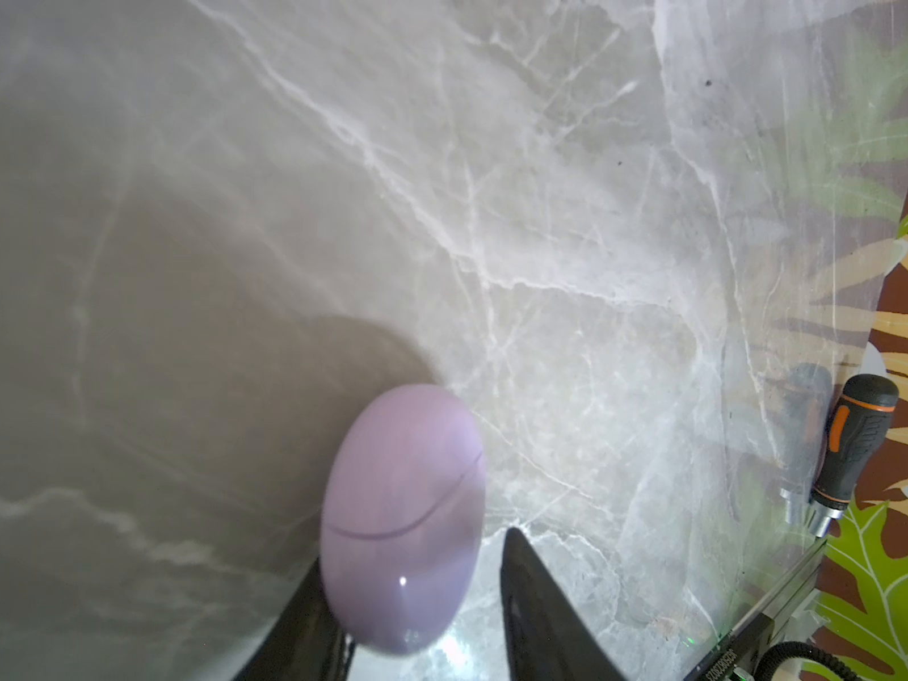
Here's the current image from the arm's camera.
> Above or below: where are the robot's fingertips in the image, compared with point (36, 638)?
above
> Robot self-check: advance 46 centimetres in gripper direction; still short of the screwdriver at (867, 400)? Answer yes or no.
no
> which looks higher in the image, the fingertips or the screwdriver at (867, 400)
the screwdriver at (867, 400)
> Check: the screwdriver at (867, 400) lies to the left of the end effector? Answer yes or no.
no
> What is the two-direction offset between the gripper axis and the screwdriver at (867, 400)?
right: 38.2 centimetres, then down: 10.7 centimetres
